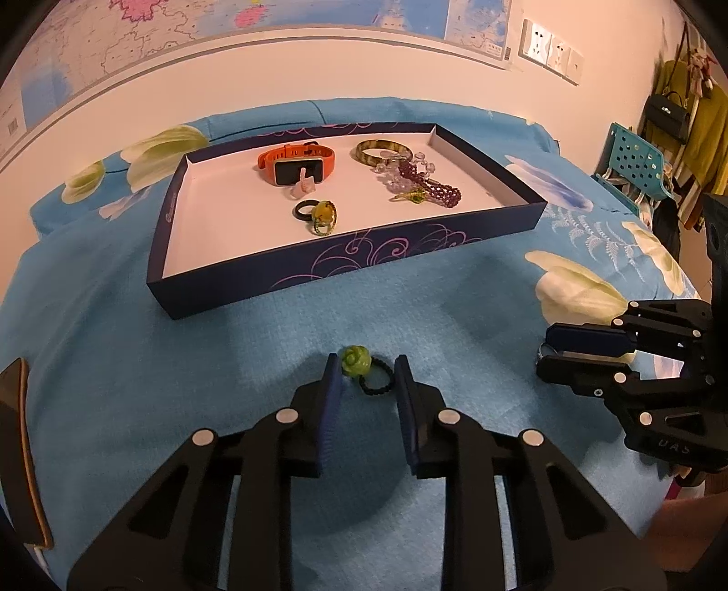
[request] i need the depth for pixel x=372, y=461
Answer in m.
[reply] 0.102 m
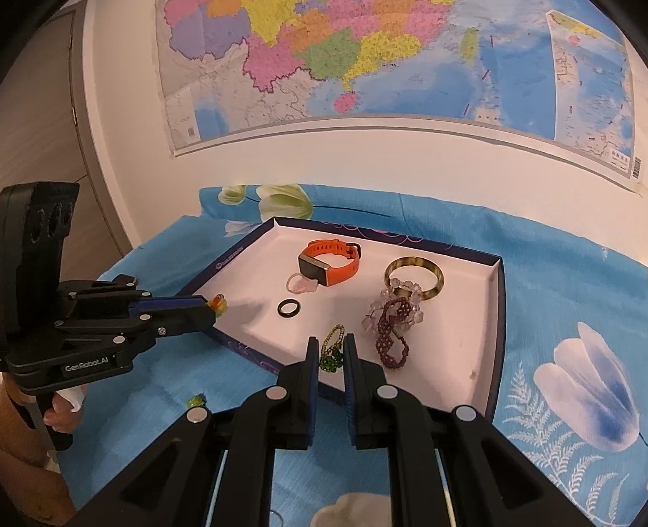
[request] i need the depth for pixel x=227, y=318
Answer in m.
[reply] 0.247 m
